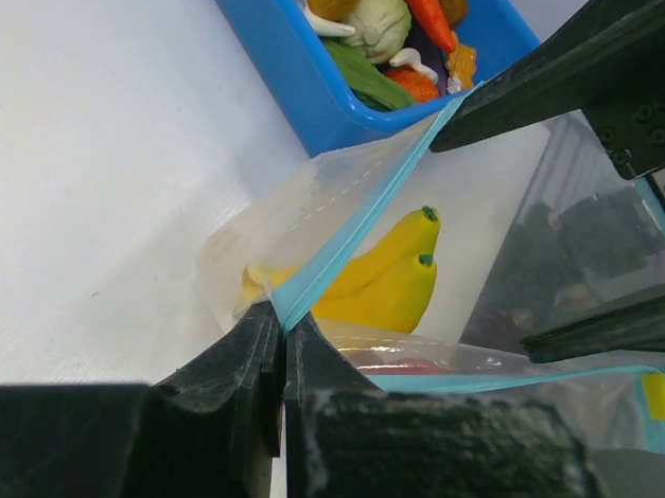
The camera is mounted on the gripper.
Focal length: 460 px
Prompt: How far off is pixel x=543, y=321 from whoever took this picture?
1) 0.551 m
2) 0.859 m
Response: 1)

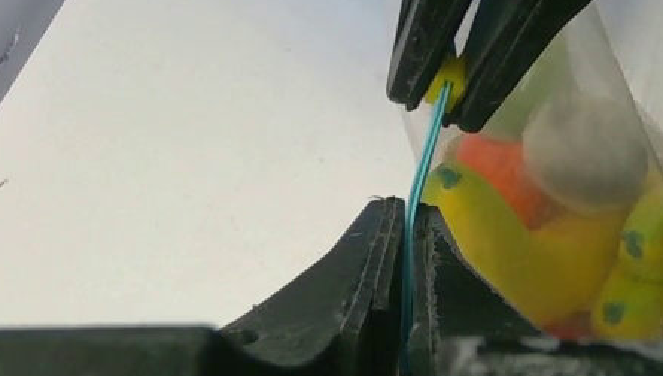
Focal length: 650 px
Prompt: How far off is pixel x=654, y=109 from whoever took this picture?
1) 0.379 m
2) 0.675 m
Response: 1)

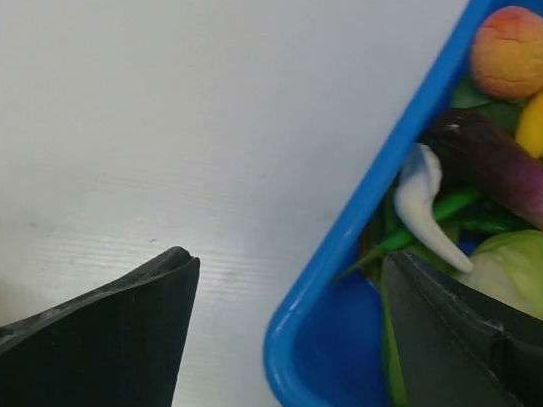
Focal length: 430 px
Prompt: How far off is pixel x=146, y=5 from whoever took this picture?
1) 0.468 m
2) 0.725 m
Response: 1)

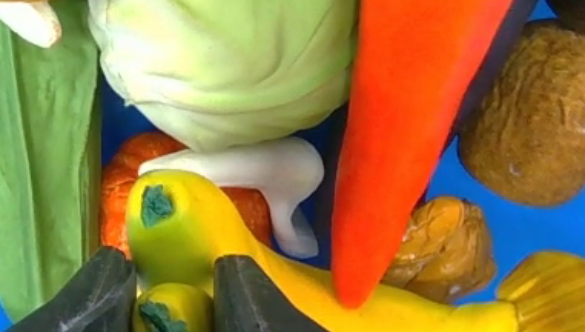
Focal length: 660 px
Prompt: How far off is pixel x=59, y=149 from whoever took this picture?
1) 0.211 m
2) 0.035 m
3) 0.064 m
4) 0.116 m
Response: 1)

